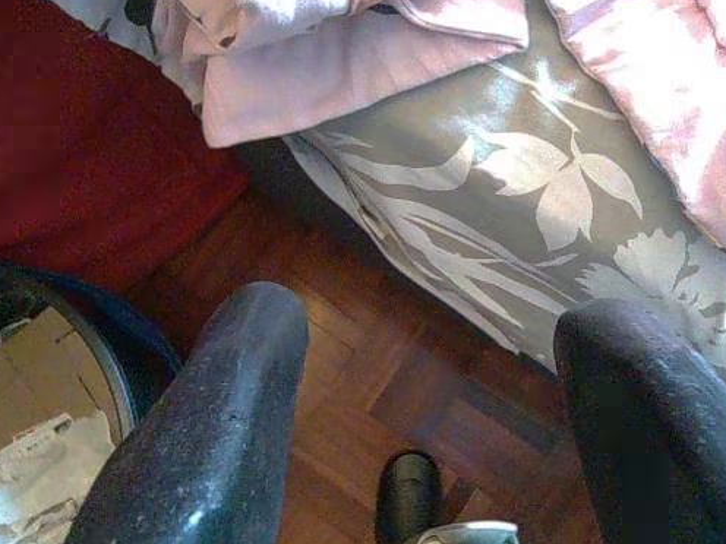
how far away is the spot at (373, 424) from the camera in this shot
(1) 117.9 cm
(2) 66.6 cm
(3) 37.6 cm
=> 2
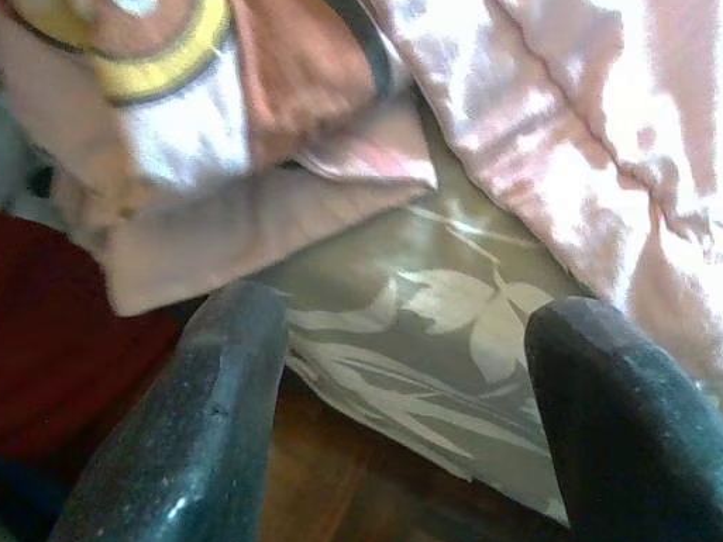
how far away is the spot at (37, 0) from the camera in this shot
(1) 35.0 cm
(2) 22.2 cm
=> 2
